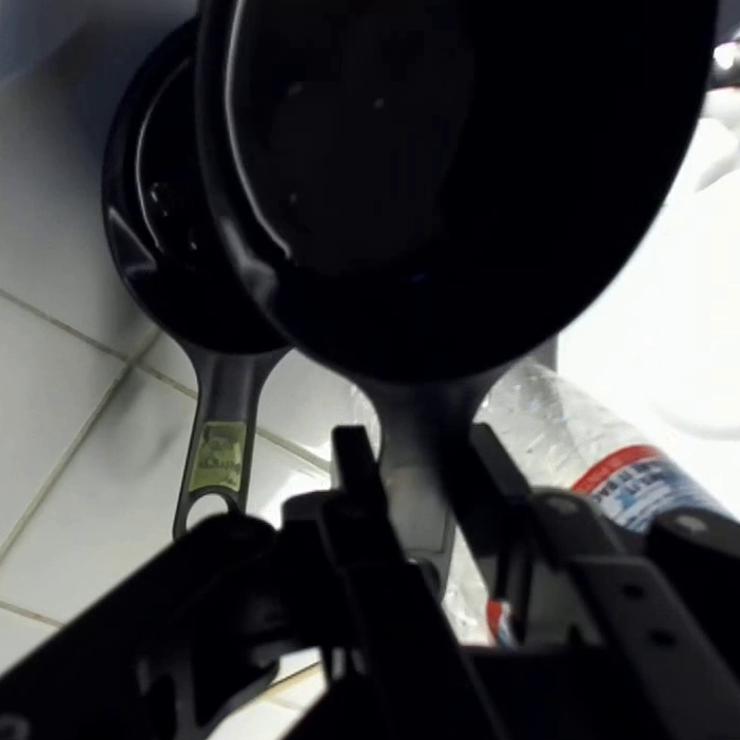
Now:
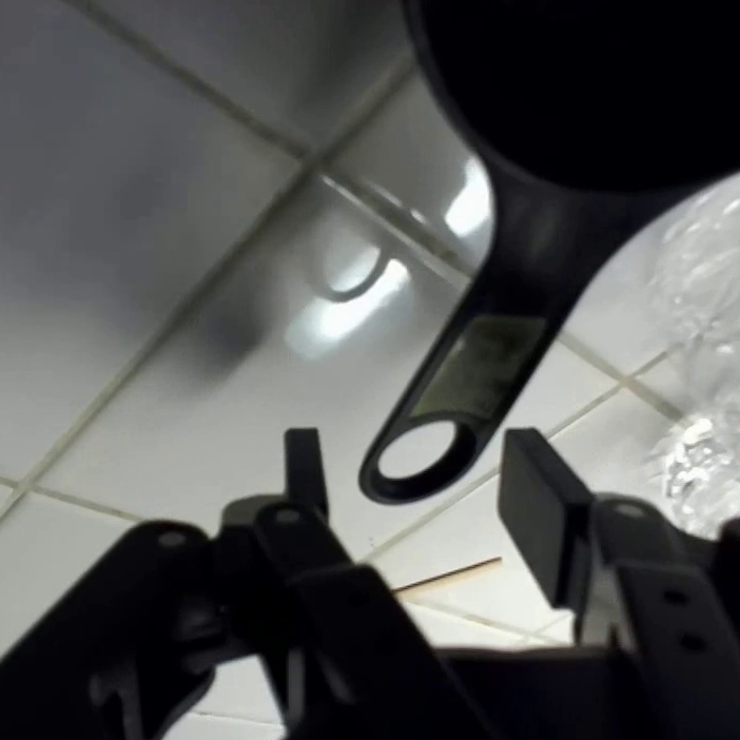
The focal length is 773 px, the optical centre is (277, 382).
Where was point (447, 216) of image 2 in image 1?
hidden
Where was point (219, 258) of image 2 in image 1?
[86, 420]
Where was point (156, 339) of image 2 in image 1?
[54, 475]
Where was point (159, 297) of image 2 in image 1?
[54, 447]
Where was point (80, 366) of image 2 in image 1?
[8, 496]
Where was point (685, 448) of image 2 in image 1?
hidden
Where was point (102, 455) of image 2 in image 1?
[25, 566]
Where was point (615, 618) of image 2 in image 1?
on the gripper
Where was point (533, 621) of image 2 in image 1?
hidden
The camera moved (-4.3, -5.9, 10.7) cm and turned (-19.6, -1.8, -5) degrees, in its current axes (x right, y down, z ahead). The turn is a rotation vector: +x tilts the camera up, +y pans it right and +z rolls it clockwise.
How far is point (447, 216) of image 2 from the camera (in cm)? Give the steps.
In image 1: hidden, so can't triangulate
Depth ≈ 15.3 cm
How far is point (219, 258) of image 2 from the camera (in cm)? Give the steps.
In image 1: (86, 420)
Lens distortion: small
Without the rotation = (86, 420) rotated by (19.6, 1.8, 5) degrees = (113, 133)
Parallax in y = 133 - 258 = -125 px
Pixels from centre = 133 - 382 = -249 px
Depth = (focal length * move down - pixels from centre * move ahead) / parallax = (773 * (-5.9) - (-249) * 10.7) / (-125) = (-4560.7 - (-2664.3)) / (-125) = -1896.4 / (-125) = 15.2 cm
